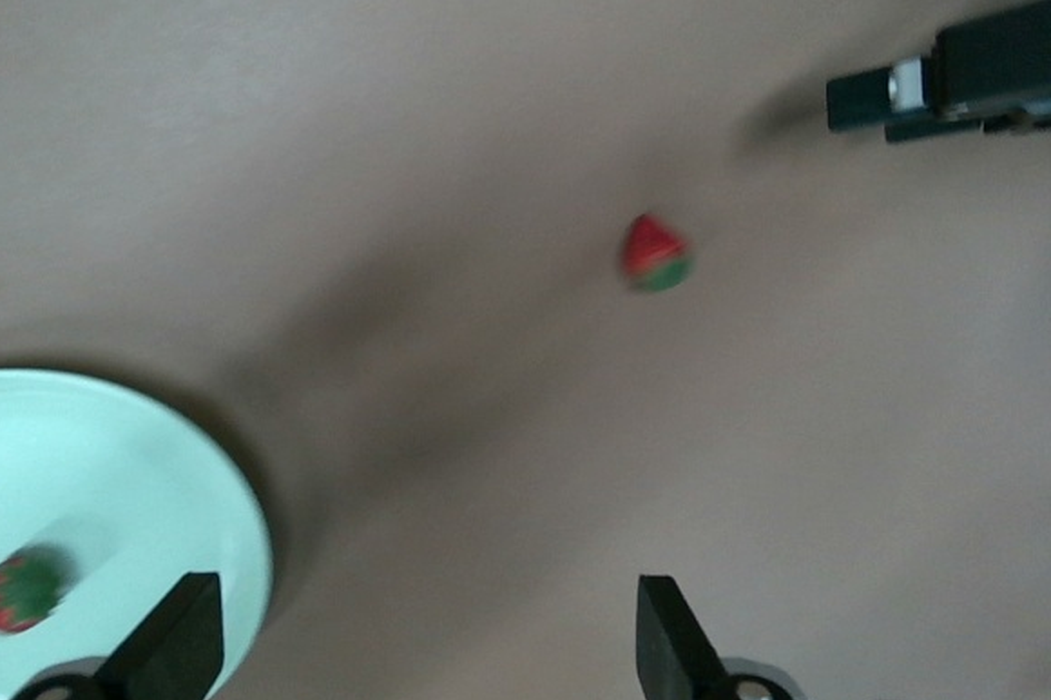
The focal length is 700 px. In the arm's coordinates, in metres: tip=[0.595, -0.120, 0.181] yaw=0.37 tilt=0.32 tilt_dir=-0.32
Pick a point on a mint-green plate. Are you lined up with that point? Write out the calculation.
Mint-green plate: pixel (91, 479)
Spot straight below the gripper: (358, 348)
Offset right in the picture ≈ -0.125 m
Offset up in the picture ≈ -0.048 m
Picture right, in the arm's axes = (cos(yaw), sin(yaw)) = (cos(0.37), sin(0.37)) = (0.932, 0.362)
Picture up, in the arm's axes = (-sin(yaw), cos(yaw)) = (-0.362, 0.932)
Move = offset right · picture right + offset up · picture up = -0.125 · (0.932, 0.362) + (-0.048) · (-0.362, 0.932) = (-0.099, -0.090) m
Goal = tip + move = (0.595, -0.120) + (-0.099, -0.090) = (0.496, -0.210) m
Distance to move = √((-0.099)² + (-0.090)²) = 0.134 m
Lined up (within 0.02 m)? 0.134 ≥ 0.02, so no
